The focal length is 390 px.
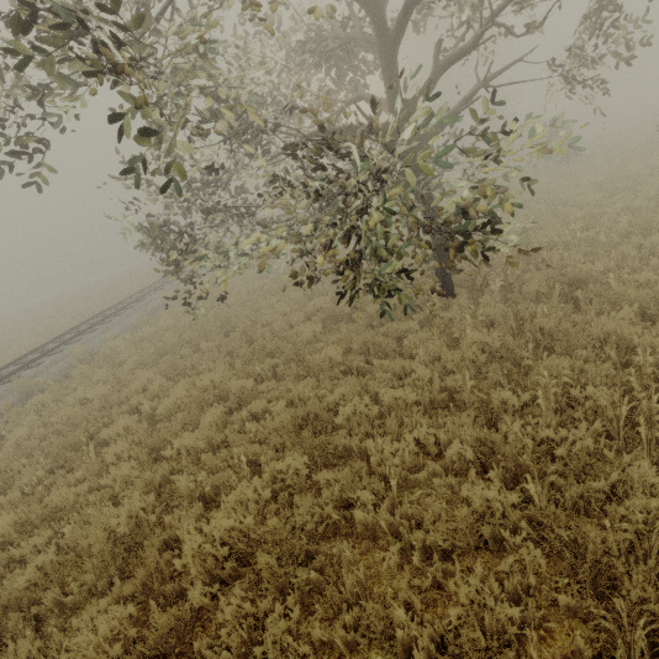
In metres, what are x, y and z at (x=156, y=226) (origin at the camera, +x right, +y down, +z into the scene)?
(-3.88, -2.30, 8.91)

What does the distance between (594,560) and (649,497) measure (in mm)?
903

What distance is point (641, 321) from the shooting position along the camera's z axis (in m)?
6.62

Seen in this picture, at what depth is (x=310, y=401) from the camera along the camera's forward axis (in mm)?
6895

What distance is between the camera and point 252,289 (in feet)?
56.8

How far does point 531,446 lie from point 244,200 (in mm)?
8496

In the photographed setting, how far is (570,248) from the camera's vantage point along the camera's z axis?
1016cm

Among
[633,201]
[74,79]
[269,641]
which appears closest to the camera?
[269,641]

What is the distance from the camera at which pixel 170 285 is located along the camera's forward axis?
23.9 m

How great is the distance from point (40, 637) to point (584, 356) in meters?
7.86

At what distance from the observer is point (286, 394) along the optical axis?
290 inches

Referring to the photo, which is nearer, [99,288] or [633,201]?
[633,201]

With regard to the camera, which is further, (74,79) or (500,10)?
(500,10)

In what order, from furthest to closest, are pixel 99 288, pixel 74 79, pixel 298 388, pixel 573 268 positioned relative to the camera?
pixel 99 288
pixel 573 268
pixel 298 388
pixel 74 79

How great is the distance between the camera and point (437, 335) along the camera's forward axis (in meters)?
7.89

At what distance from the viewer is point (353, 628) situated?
352 centimetres

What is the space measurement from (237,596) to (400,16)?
966 cm

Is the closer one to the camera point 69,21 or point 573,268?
point 69,21

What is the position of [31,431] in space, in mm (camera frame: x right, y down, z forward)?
(-7388, 2529, 9878)

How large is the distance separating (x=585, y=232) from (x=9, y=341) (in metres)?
29.4

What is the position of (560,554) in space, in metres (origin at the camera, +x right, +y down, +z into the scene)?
(2.10, 2.04, 3.53)

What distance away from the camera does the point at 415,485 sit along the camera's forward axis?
4.90 meters
